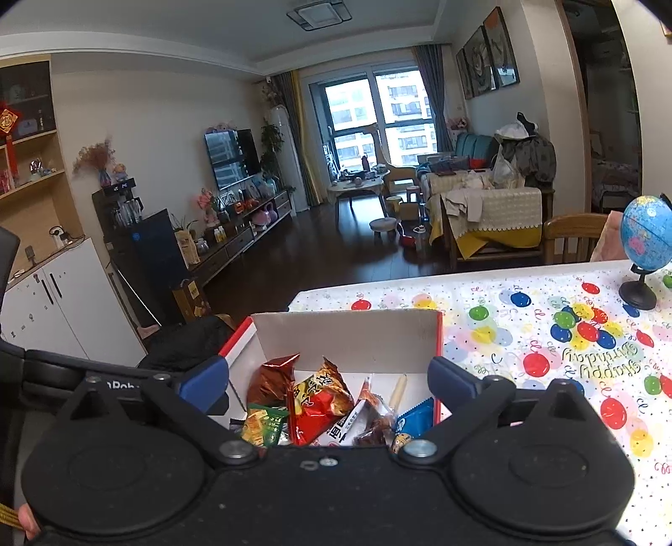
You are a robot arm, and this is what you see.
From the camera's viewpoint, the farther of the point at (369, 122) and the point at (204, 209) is the point at (369, 122).
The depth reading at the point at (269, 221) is 3.85 metres.
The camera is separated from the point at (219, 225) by 3.10 metres.
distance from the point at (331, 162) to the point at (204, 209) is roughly 2.55 metres
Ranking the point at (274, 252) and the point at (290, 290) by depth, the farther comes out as the point at (274, 252).
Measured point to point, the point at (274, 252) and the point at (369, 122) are 2.79 metres apart.
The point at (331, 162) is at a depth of 4.81 metres.
